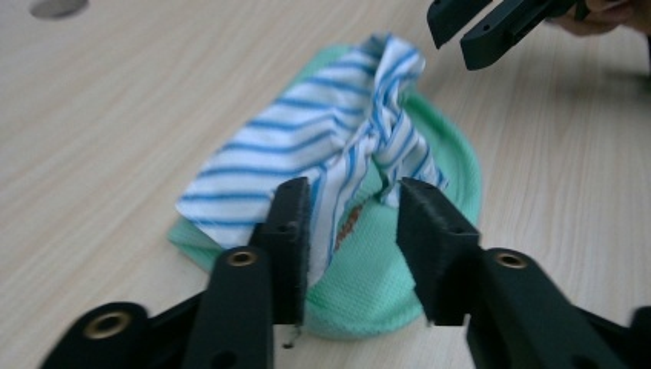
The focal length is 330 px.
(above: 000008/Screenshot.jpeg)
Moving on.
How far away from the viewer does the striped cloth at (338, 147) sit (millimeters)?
154 mm.

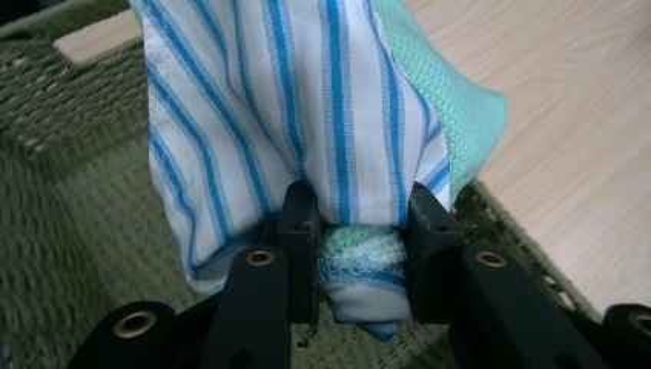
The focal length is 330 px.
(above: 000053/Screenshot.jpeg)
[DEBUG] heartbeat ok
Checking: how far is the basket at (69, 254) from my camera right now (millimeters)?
266 mm.

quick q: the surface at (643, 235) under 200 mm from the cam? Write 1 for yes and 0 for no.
0

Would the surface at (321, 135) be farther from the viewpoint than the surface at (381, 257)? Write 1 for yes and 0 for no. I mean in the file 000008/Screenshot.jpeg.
0

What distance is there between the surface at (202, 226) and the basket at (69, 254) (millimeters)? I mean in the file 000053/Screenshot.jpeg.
239 mm.

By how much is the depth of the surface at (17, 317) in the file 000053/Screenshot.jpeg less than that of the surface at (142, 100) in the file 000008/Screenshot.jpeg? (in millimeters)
54 mm.

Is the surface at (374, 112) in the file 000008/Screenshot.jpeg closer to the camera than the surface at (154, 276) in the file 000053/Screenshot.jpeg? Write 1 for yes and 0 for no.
1

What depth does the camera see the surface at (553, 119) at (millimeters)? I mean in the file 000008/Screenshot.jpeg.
252 mm.

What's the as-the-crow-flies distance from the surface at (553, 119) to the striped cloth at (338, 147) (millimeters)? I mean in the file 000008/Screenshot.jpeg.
198 mm.

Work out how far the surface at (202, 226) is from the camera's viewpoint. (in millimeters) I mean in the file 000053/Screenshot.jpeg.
101 mm.

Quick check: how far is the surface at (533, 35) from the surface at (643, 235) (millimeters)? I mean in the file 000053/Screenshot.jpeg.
234 mm.

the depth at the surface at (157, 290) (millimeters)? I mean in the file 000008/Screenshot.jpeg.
168 mm.

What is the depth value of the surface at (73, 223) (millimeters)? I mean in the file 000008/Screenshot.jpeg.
186 mm.

